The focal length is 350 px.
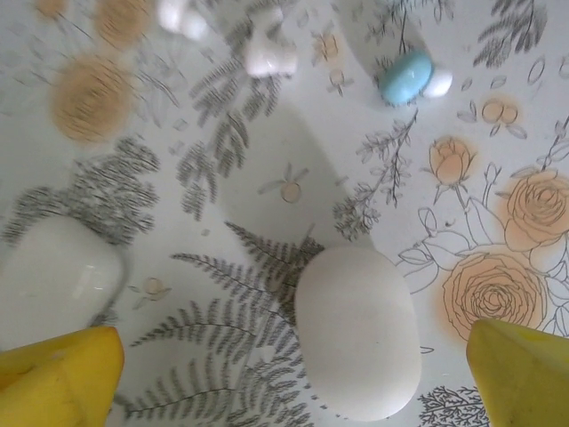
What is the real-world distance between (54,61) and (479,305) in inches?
8.59

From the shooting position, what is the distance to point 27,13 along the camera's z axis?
0.547 feet

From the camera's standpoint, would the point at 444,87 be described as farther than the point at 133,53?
No

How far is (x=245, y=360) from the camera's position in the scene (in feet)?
0.477

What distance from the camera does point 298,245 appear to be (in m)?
0.145

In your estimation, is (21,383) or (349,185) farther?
(349,185)

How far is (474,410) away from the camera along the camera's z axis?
0.134 metres

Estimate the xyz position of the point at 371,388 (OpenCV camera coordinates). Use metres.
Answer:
(0.028, 0.058, 0.114)

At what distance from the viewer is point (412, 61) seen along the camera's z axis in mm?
130

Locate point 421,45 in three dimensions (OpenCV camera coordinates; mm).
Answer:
(56, -70, 143)

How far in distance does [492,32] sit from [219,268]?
5.88 inches

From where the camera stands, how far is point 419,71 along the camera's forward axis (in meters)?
0.129

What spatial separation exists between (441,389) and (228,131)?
13.7 centimetres

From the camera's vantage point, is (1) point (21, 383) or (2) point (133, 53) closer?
(1) point (21, 383)

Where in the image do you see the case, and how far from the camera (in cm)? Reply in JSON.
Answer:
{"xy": [59, 280], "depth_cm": 13.6}

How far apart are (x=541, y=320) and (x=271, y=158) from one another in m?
0.124

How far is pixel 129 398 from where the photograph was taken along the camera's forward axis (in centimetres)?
15.1

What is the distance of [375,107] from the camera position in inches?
5.67
